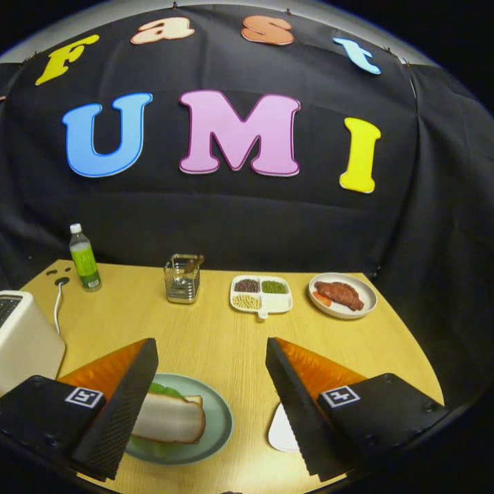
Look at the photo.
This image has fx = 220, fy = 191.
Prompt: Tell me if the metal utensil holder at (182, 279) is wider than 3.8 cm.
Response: Yep

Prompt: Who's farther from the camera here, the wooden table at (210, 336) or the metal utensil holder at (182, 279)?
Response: metal utensil holder

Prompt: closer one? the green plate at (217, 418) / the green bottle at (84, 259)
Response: green plate

